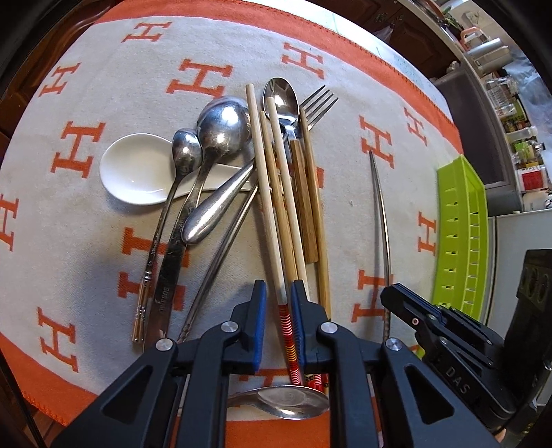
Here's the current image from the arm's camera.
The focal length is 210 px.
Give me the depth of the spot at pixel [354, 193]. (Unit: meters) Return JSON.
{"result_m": 0.166}
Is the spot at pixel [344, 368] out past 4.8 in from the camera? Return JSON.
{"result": false}
